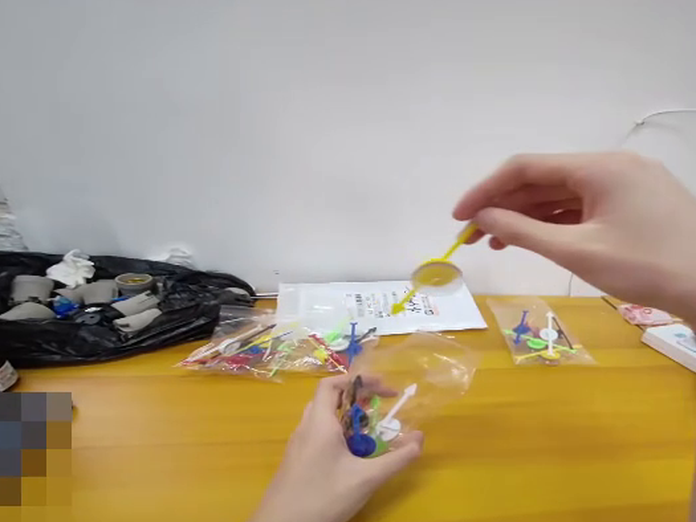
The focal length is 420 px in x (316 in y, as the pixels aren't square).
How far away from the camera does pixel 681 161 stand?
53.3cm

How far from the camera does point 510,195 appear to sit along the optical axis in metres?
0.21

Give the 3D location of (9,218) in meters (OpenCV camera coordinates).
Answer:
(-0.413, -0.063, 0.659)

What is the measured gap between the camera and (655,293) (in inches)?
5.21

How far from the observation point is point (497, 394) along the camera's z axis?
0.37 meters

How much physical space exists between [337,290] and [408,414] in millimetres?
304

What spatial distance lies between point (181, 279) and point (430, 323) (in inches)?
12.91

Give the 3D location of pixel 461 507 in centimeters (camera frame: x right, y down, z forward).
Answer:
(7.8, 23.5, 26.1)

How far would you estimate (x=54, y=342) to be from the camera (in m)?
0.51

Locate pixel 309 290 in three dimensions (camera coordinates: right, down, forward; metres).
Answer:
(-0.051, 0.059, 0.638)

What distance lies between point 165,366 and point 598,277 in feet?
1.46

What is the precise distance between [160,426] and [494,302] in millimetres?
437

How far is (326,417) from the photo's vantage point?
0.28 metres

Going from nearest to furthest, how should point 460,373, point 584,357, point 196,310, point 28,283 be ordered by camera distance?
1. point 460,373
2. point 584,357
3. point 196,310
4. point 28,283

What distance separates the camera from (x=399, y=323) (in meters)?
0.56

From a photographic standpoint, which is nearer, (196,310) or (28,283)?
(196,310)

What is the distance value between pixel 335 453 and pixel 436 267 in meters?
0.17

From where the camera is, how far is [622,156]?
0.16m

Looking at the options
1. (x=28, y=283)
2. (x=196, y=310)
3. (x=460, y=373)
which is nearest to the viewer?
(x=460, y=373)

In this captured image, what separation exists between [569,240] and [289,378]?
36.7cm

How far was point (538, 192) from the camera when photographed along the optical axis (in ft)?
0.67
